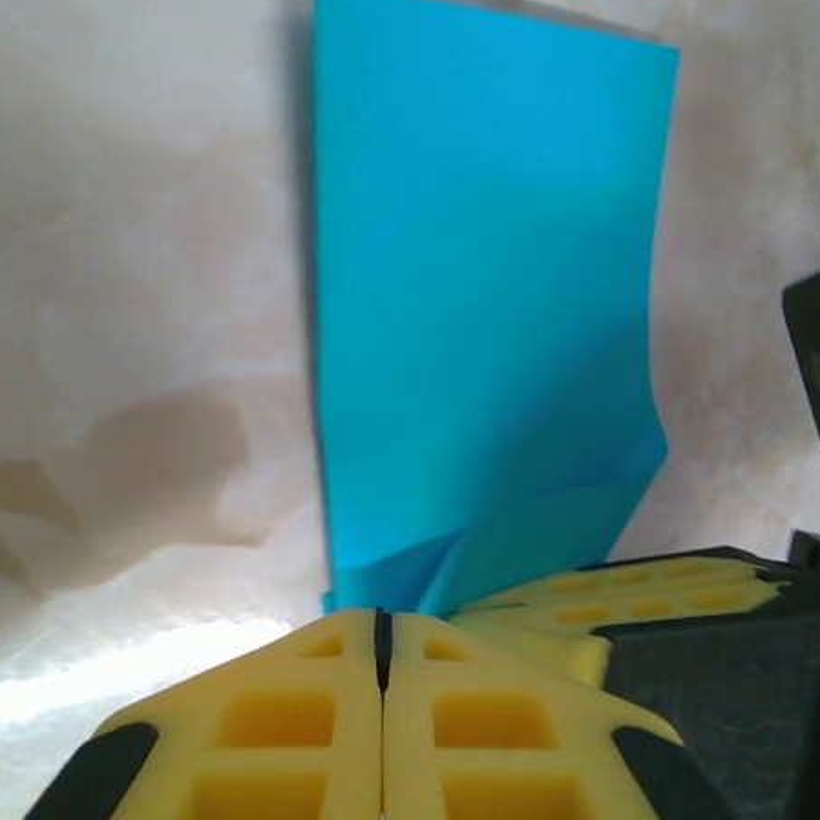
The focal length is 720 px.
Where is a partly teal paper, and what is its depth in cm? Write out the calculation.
Position in the image: (490, 145)
Edge pixels: (479, 595), (496, 13)
Apparent size = √((496 − 479)² + (595 − 13)²) = 582 px
Real size ≈ 11.6 cm
Distance = focal length × real size ÷ apparent size = 720 × 11.6 ÷ 582 = 14.4 cm
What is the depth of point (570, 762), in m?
0.06
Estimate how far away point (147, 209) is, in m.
0.10
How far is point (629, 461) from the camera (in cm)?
18.2
